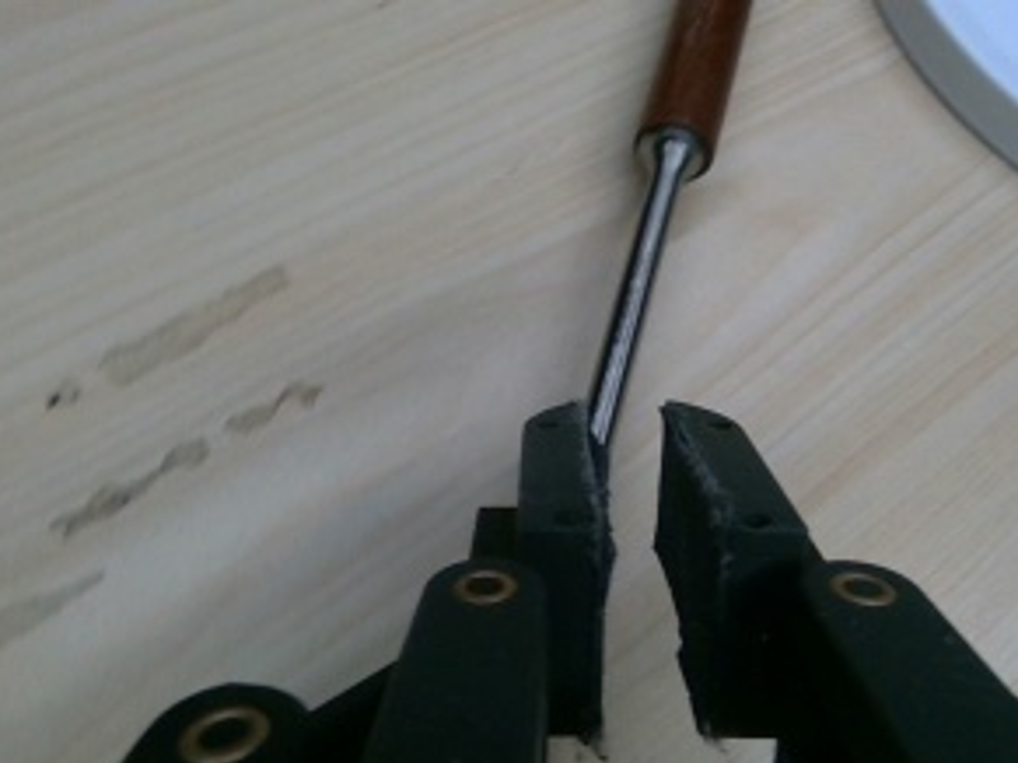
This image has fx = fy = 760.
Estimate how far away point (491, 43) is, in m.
0.185
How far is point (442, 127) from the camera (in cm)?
17.5
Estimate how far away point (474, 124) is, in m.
0.176
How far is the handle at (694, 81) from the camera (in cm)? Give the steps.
Real span ≈ 1.5 cm
Edge pixels: (659, 72), (727, 91)
Apparent span = √((727 - 659)² + (91 - 72)²) = 71 px
Distance = focal length × real span / apparent span = 760 × 1.5 / 71 = 16.1 cm
